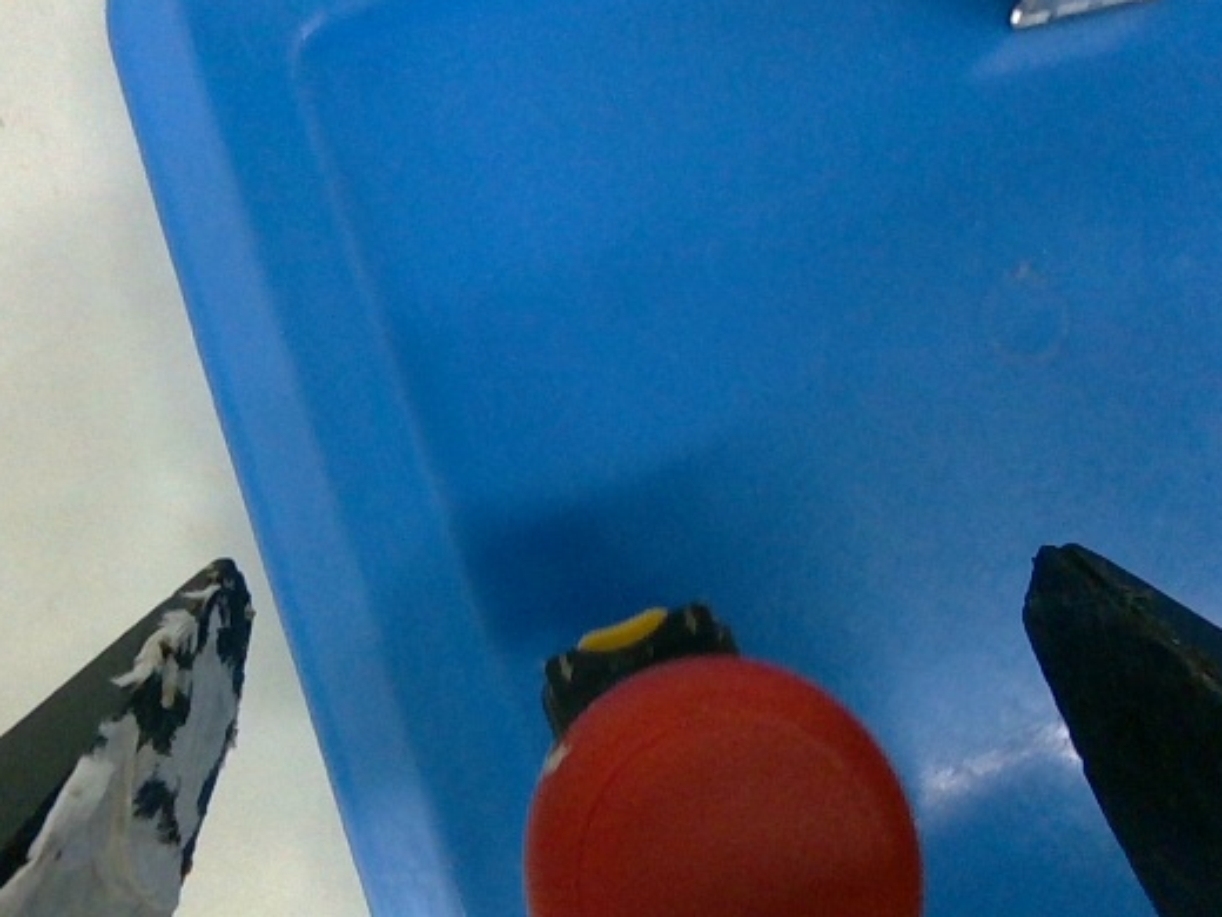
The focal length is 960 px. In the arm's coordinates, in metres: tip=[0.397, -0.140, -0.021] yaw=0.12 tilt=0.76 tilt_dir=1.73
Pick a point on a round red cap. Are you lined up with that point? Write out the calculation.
Round red cap: pixel (722, 795)
Going straight down, the gripper lands at: (644, 598)
Error right in the image: about 0.004 m
Error up in the image: about -0.017 m
Image right, in the arm's axes = (cos(yaw), sin(yaw)) = (cos(0.12), sin(0.12)) = (0.993, 0.120)
Image up, in the arm's axes = (-sin(yaw), cos(yaw)) = (-0.120, 0.993)
Move = error right * image right + error up * image up = 0.004 * (0.993, 0.120) + (-0.017) * (-0.120, 0.993) = (0.006, -0.016) m
Target = tip + move = (0.397, -0.140) + (0.006, -0.016) = (0.403, -0.156) m
Distance to move = sqrt(0.006^2 + (-0.016)^2) = 0.017 m
Lined up (within 0.02 m)? 0.017 < 0.02, so yes
